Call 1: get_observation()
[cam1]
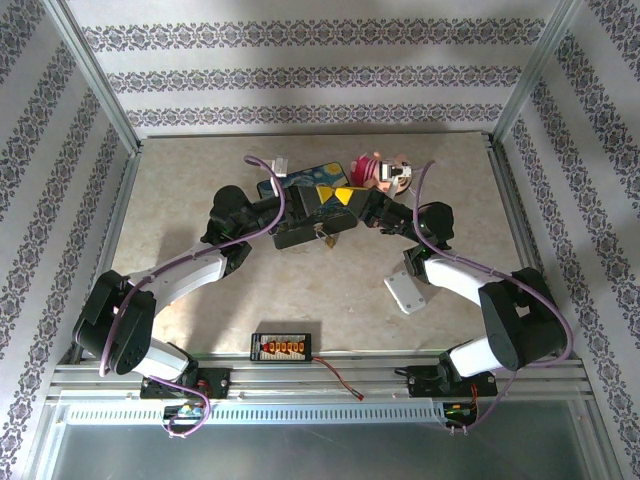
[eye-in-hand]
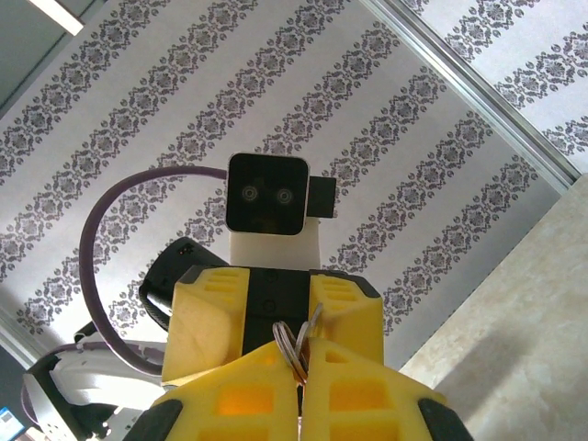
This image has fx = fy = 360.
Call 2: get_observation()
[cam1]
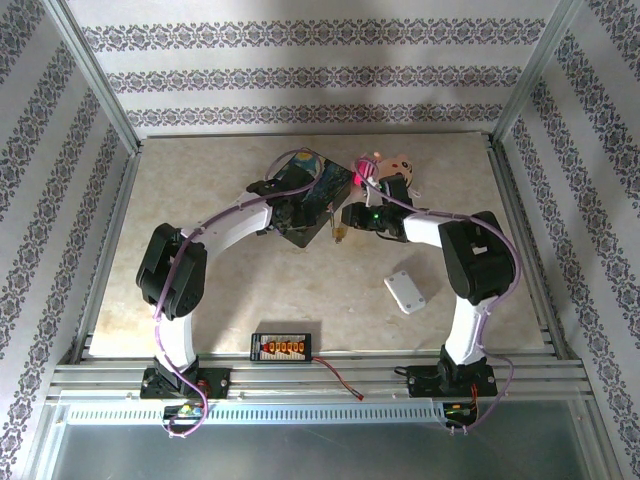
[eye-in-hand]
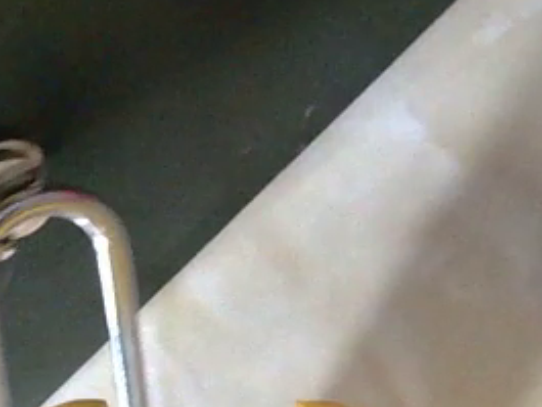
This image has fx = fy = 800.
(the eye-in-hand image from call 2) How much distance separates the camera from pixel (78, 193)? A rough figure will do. 11 centimetres
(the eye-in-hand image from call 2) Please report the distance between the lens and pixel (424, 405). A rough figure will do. 13 centimetres
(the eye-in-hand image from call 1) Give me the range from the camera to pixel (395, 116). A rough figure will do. 75 centimetres
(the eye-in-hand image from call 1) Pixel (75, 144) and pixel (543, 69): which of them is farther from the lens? pixel (75, 144)
